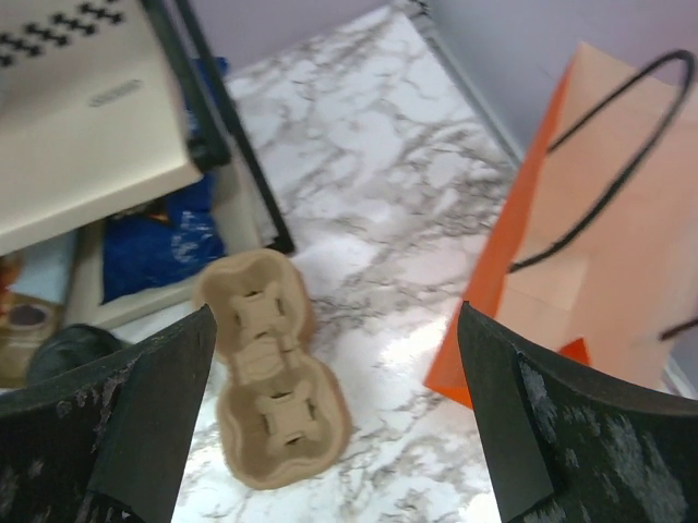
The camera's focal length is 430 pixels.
Q1. 90 cm — is the spot at pixel (301, 120) closer than that to the camera?
A1. Yep

Q2. please estimate depth for the spot at pixel (204, 454)
A2. 45.7 cm

Q3. i need the depth for the spot at pixel (89, 141)
A3. 30.9 cm

Q4. The spot at pixel (528, 463) or the spot at pixel (405, 107), farther from camera?
A4. The spot at pixel (405, 107)

